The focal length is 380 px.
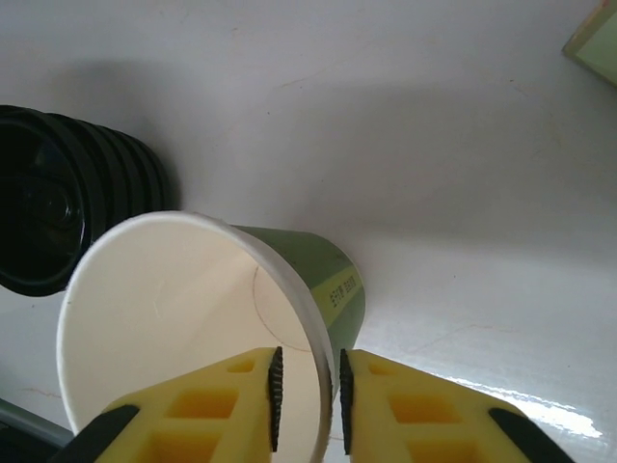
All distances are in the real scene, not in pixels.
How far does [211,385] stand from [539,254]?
0.502 ft

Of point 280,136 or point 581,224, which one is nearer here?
point 581,224

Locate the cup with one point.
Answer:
(323, 270)

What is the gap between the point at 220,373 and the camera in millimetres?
76

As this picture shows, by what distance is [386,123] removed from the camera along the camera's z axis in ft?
0.603

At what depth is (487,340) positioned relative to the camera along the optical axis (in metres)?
0.173

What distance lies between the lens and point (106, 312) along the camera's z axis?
0.402 ft

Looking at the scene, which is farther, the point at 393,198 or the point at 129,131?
the point at 129,131

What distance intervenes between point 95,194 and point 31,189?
6.7 centimetres

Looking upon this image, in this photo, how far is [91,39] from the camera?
24.6 cm

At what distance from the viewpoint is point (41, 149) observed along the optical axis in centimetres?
19.9

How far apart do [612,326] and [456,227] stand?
0.242 ft

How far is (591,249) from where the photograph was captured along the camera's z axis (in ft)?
0.517

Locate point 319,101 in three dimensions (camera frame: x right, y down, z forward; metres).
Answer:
(0.007, -0.067, 0.195)

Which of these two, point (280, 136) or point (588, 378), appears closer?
point (588, 378)

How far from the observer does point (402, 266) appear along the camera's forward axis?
18.5cm

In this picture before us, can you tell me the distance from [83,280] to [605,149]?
199 mm

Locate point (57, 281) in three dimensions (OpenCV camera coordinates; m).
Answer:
(-0.121, 0.024, 0.183)
